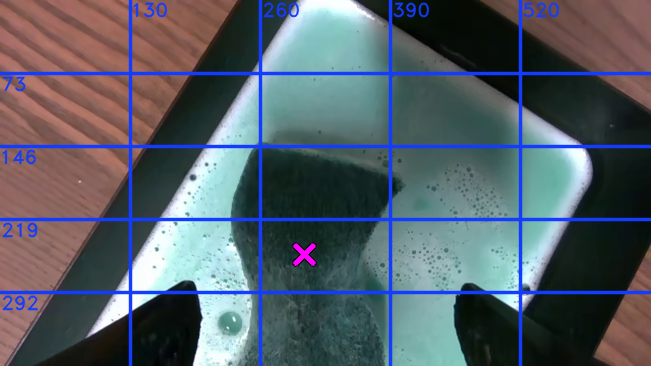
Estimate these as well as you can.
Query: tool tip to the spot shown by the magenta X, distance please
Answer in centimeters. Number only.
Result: 3.1
